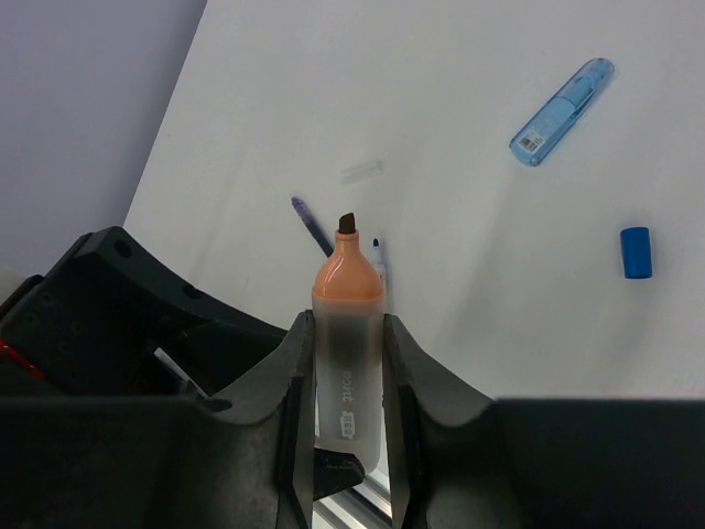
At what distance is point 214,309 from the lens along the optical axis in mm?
185

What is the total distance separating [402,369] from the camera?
3.77 inches

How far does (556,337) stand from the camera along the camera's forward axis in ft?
0.948

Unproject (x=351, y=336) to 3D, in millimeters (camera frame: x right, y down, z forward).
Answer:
(-2, 22, 139)

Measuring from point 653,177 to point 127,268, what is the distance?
0.306 metres

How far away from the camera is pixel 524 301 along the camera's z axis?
0.997 ft

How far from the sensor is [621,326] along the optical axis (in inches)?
10.62

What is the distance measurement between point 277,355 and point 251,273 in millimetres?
363

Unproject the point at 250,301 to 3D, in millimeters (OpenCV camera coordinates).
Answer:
(-111, 34, 450)

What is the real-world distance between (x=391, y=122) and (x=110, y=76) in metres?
0.421

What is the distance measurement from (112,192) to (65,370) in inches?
21.97

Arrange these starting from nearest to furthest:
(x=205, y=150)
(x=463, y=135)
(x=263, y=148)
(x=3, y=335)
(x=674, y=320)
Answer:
(x=3, y=335), (x=674, y=320), (x=463, y=135), (x=263, y=148), (x=205, y=150)

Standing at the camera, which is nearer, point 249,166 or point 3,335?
point 3,335

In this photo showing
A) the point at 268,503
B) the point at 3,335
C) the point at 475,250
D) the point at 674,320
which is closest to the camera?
the point at 268,503

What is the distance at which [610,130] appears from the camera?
292 millimetres

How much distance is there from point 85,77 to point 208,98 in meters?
0.160

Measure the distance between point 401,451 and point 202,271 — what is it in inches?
17.90

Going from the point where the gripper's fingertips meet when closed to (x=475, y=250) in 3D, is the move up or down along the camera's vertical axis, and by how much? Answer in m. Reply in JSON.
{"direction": "up", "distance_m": 0.033}

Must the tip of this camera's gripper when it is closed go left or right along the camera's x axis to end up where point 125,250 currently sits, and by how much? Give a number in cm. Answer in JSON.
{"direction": "left", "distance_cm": 9.3}

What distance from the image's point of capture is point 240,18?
0.551 metres

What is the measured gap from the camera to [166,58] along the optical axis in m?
0.618

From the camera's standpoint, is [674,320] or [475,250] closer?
[674,320]

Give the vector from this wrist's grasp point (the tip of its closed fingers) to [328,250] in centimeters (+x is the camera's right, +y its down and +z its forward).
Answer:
(-2.4, -3.6, 24.9)

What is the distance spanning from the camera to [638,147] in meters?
0.282

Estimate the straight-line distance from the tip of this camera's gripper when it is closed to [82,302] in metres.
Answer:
0.103

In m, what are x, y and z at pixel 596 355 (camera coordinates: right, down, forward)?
(0.154, 0.055, 0.275)

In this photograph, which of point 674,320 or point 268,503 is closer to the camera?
point 268,503
